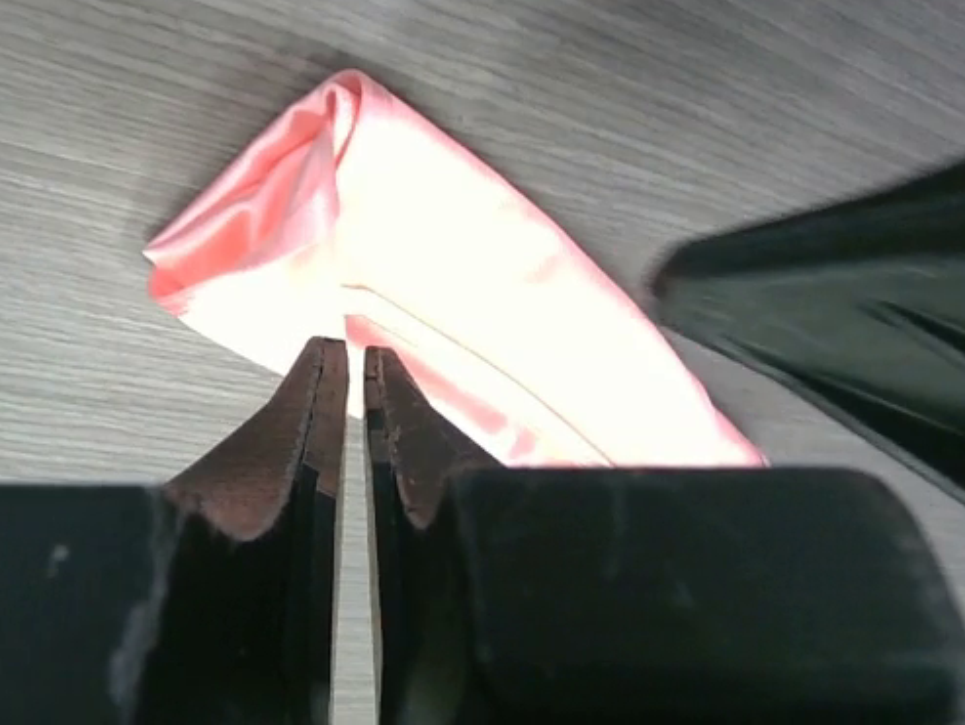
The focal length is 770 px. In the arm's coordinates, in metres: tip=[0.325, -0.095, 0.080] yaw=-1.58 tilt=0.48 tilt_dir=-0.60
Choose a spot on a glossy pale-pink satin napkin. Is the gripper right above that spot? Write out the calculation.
Glossy pale-pink satin napkin: at (356, 225)
Spot straight below the gripper: (297, 243)
Gap right in the image ≈ 0.018 m
Gap up in the image ≈ -0.003 m
Image right, in the arm's axes = (cos(yaw), sin(yaw)) = (cos(-1.58), sin(-1.58)) = (-0.009, -1.000)
Image up, in the arm's axes = (-sin(yaw), cos(yaw)) = (1.000, -0.009)
Move = gap right · image right + gap up · image up = 0.018 · (-0.009, -1.000) + (-0.003) · (1.000, -0.009) = (-0.003, -0.018) m
Goal = tip + move = (0.325, -0.095) + (-0.003, -0.018) = (0.322, -0.113) m
Length of the move = √((-0.003)² + (-0.018)²) = 0.018 m
Lined up (within 0.02 m)? 0.018 < 0.02, so yes
